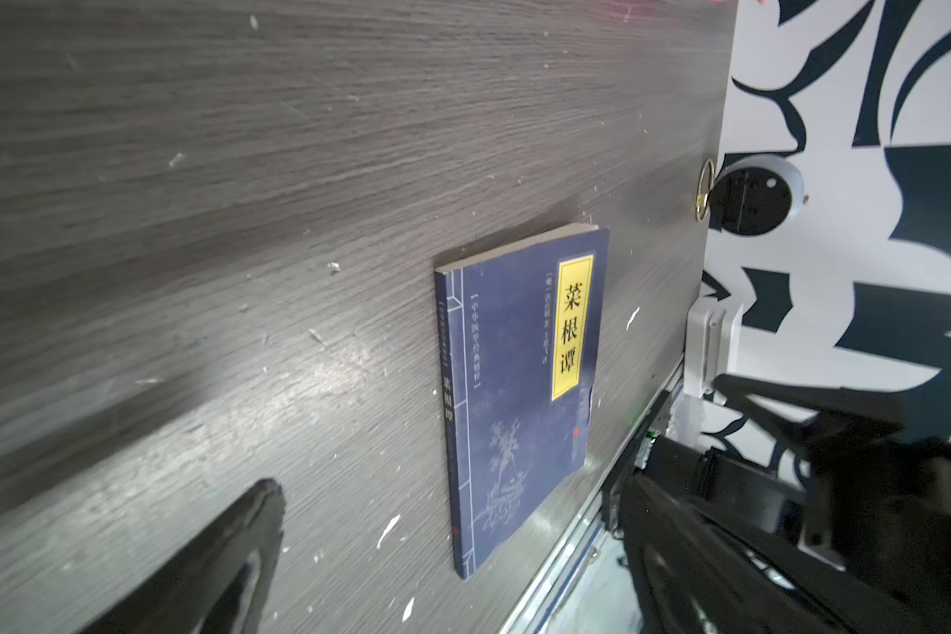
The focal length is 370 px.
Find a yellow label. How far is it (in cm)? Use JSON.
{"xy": [574, 271], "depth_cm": 23.2}
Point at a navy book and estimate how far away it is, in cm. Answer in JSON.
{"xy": [520, 298], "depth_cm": 20.1}
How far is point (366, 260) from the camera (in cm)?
14.2
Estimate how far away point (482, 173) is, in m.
0.180
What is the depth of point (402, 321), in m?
0.160
